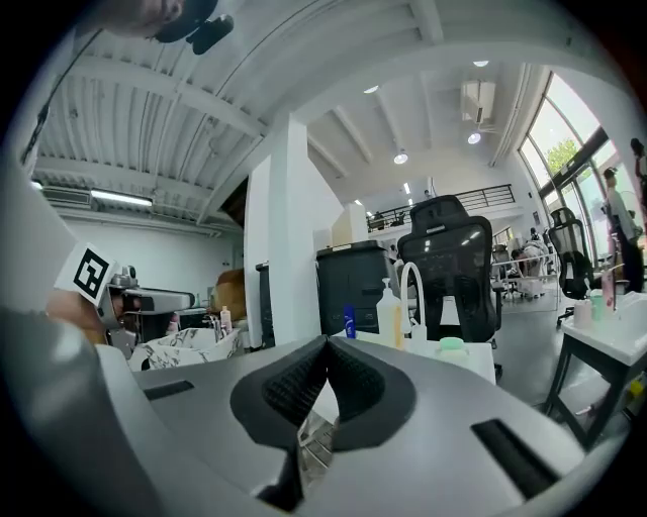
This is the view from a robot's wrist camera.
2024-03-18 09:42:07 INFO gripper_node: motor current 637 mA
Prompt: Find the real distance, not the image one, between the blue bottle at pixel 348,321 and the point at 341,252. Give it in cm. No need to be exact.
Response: 46 cm or so.

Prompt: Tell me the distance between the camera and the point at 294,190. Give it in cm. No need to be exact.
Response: The depth is 102 cm.

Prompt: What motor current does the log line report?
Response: The log line reports a motor current of 637 mA.

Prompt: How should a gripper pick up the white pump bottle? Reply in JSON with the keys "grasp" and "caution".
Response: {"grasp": "hold it around the body, below the pump", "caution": "keep it upright and avoid pressing the pump head"}

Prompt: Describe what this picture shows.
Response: A wide fisheye view from a gripper shows its dark jaws in front of a large, white-walled indoor space with office chairs, bottles on a white surface, tall windows and a few people.

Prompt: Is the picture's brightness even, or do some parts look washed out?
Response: The tall windows on the right look very bright and partly washed out, while the corners of the frame are black.

